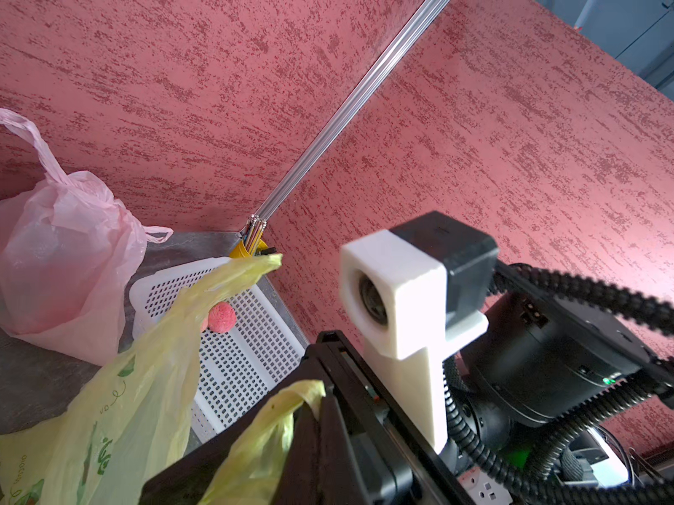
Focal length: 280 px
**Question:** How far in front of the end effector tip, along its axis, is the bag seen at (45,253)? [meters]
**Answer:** 0.262 m.

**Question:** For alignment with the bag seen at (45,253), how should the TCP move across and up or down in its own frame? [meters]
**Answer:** Left by 0.352 m, down by 0.080 m.

